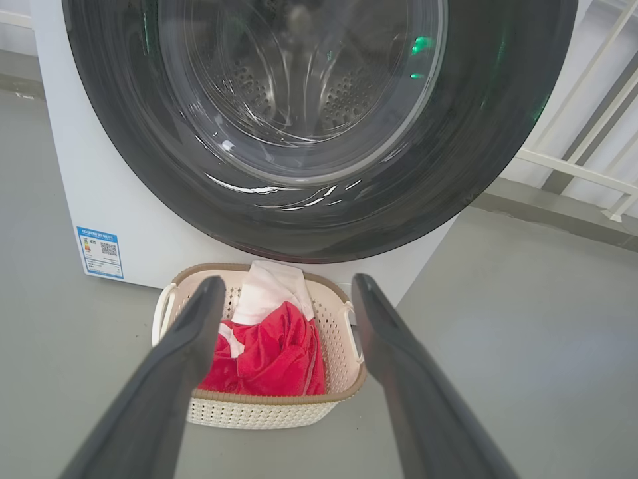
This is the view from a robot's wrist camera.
1. Need depth of the point at (102, 241) from the camera.
A. 272 millimeters
B. 146 millimeters
C. 508 millimeters
C. 508 millimeters
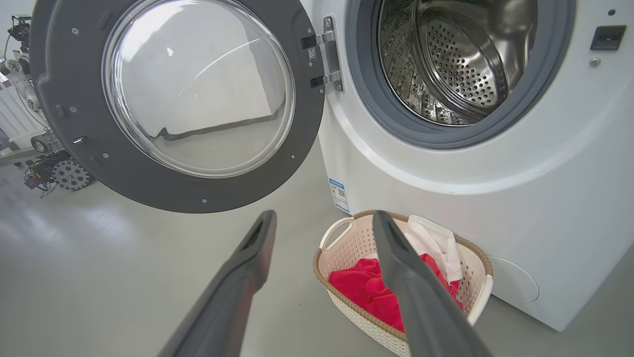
2. Need depth of the point at (463, 70) from the camera.
A. 317 millimeters
B. 608 millimeters
B. 608 millimeters
